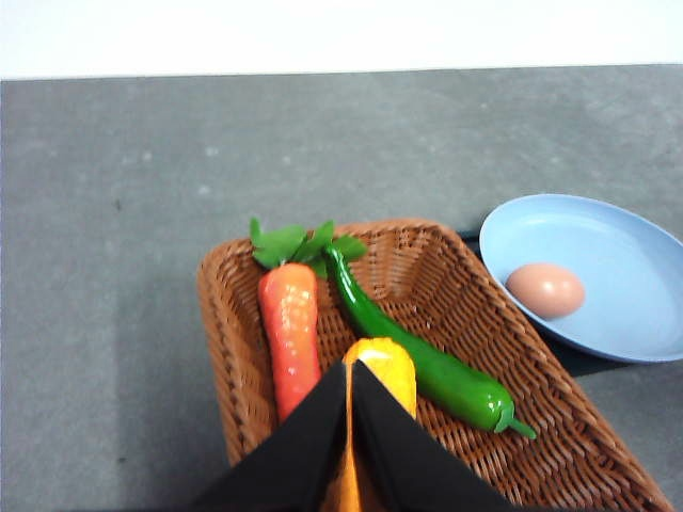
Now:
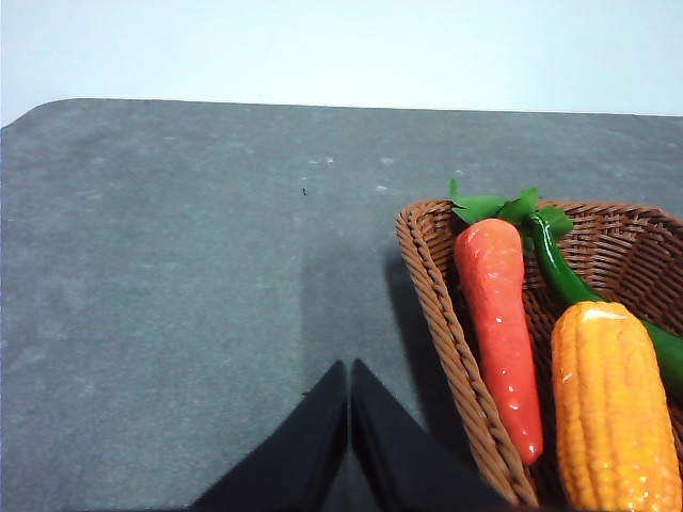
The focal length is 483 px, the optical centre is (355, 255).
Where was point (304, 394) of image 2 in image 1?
[120, 460]
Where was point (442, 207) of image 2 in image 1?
[245, 248]
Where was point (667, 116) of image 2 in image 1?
[485, 69]
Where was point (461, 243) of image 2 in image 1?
[261, 291]
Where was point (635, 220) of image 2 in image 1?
[421, 234]
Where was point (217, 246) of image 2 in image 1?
[18, 295]
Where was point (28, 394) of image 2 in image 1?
out of view
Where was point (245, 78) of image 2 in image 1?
[40, 51]
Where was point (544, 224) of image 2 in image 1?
[339, 257]
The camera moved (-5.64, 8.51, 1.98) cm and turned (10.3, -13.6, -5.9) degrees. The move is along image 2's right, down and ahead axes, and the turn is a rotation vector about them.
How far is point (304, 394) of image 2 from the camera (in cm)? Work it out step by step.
Same point in image 1: (120, 460)
Lens distortion: small
With the camera's turn undone = (120, 460) rotated by (-10.3, 13.6, 5.9) degrees = (212, 527)
Parallax in y = 527 - 394 = 133 px
Pixels from centre = 527 - 255 = 272 px
Depth = (focal length * move down - pixels from centre * move ahead) / parallax = (483 * 8.51 - 272 * 1.98) / 133 = (4110.33 - 538.56) / 133 = 3571.77 / 133 = 26.9 cm
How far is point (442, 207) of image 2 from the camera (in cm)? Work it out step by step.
Same point in image 1: (245, 248)
Lens distortion: small
With the camera's turn undone = (245, 248) rotated by (-10.3, 13.6, 5.9) degrees = (358, 330)
Parallax in y = 330 - 207 = 123 px
Pixels from centre = 330 - 255 = 75 px
Depth = (focal length * move down - pixels from centre * move ahead) / parallax = (483 * 8.51 - 75 * 1.98) / 123 = (4110.33 - 148.5) / 123 = 3961.83 / 123 = 32.2 cm
